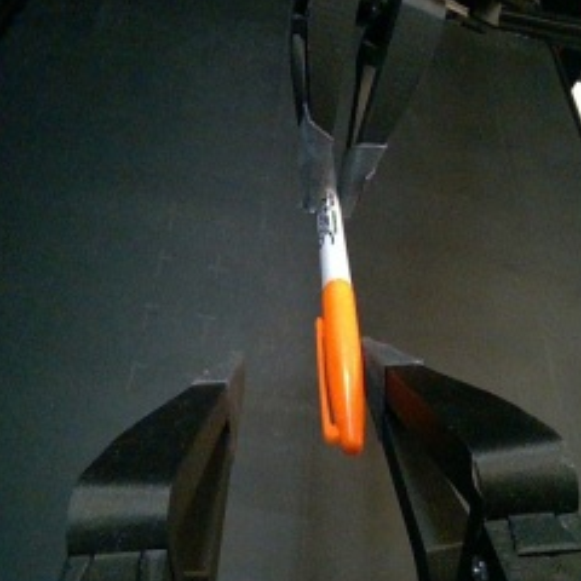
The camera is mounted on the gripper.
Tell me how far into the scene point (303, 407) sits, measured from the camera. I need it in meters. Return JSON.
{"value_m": 0.305}
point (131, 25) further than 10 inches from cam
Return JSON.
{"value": true}
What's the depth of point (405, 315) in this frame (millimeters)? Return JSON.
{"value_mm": 349}
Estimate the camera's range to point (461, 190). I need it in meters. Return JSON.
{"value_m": 0.423}
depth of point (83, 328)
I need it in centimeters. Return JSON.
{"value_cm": 31.9}
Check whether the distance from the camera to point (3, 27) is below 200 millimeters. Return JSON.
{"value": false}
